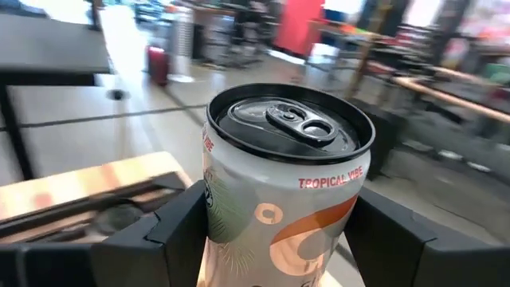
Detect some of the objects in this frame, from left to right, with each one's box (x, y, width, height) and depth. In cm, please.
- gray table: [0, 14, 110, 166], 68.1 cm
- wooden desk: [0, 152, 341, 135], 45.0 cm
- wooden desk: [0, 14, 110, 60], 72.5 cm
- red suitcase: [147, 45, 23, 42], 312.7 cm
- white cylindrical bin: [170, 6, 24, 76], 333.8 cm
- red partition panel: [274, 0, 50, 56], 508.0 cm
- wooden desk: [303, 20, 81, 37], 412.8 cm
- wooden desk: [393, 77, 117, 46], 215.5 cm
- wooden desk: [432, 66, 67, 20], 202.1 cm
- wooden desk: [481, 48, 29, 9], 212.3 cm

